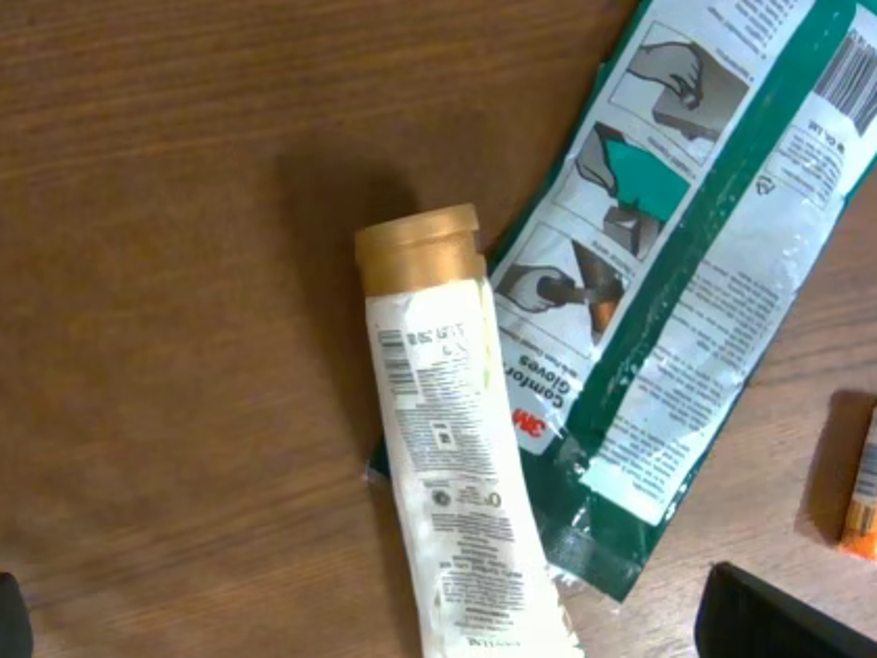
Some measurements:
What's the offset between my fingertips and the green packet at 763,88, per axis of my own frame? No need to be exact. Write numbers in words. Right one hundred seventy millimetres, up fifty-three millimetres and forward two hundred forty-one millimetres
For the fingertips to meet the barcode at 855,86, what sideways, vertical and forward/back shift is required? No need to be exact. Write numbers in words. Right two hundred fourteen millimetres, up fifty-four millimetres and forward two hundred forty-nine millimetres
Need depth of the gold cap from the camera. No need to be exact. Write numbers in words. Two hundred forty millimetres
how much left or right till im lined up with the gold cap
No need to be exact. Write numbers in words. Right eighteen millimetres
